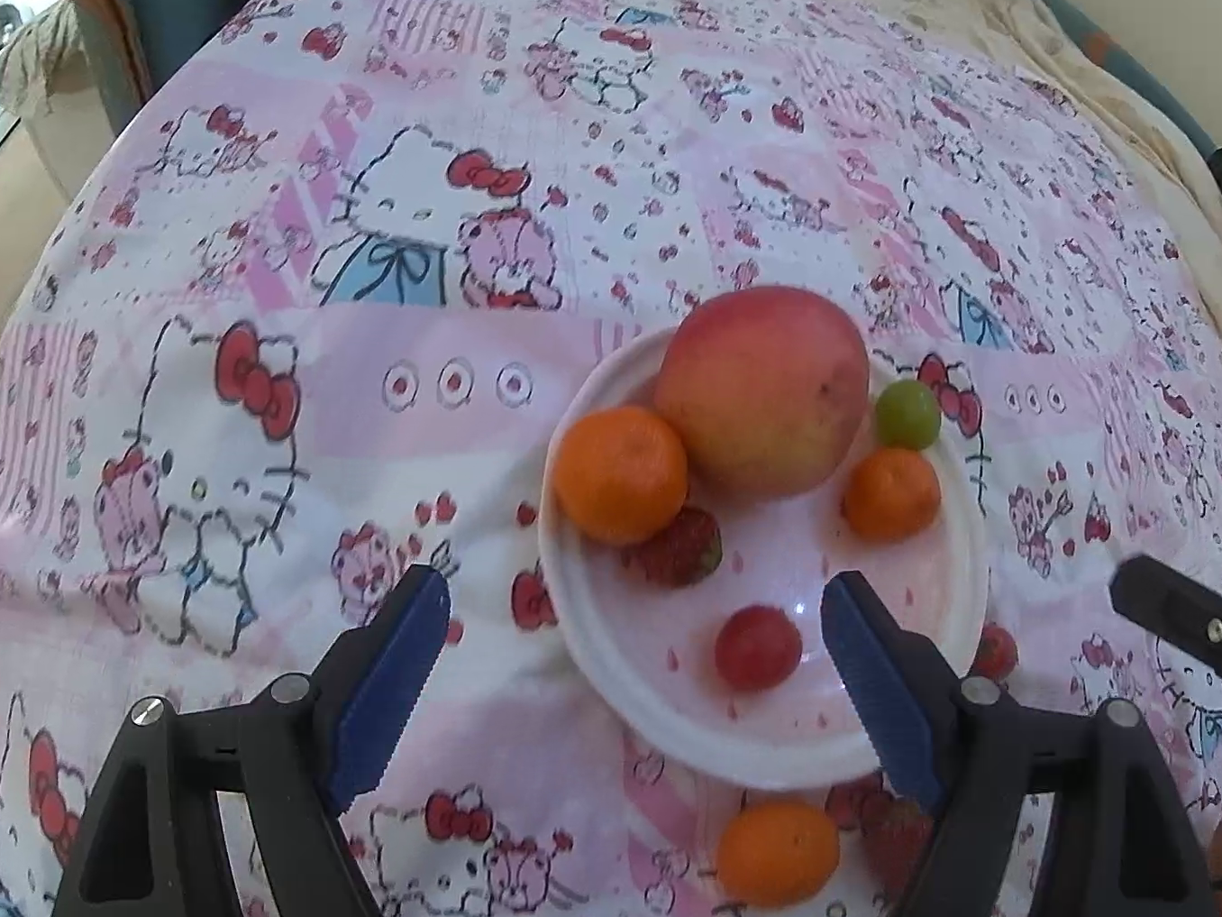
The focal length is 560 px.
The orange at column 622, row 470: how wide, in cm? Best guess: 4.3 cm.
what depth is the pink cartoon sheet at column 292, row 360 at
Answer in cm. The pink cartoon sheet at column 292, row 360 sits about 17.9 cm away.
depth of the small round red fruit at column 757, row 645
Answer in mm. Roughly 180 mm.
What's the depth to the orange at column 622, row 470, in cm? 16.9 cm.
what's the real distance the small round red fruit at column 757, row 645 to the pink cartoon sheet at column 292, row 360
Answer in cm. Roughly 19.9 cm in a straight line.
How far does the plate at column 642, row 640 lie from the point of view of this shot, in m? Maybe 0.189 m.
